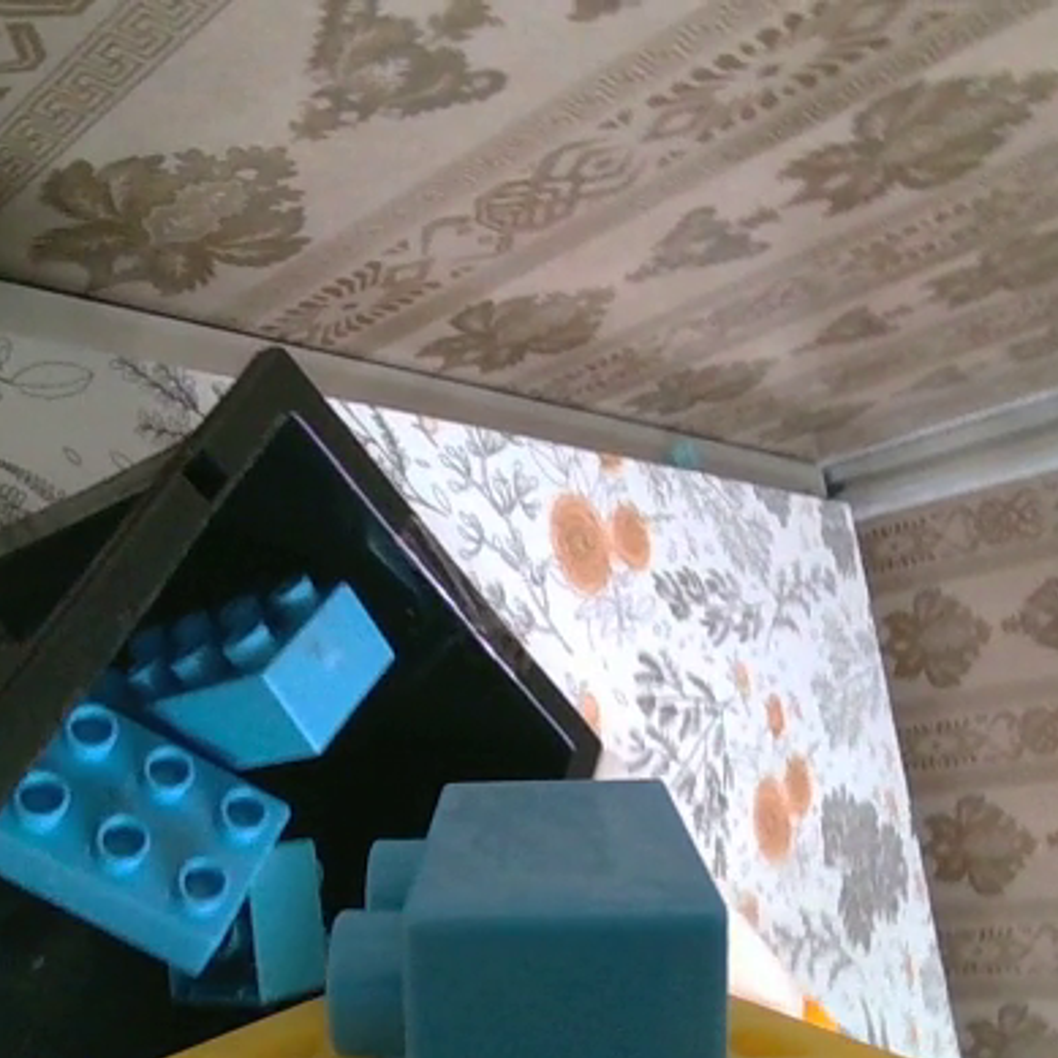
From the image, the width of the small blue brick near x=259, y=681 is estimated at 0.05 m.
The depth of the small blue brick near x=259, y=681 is 0.19 m.
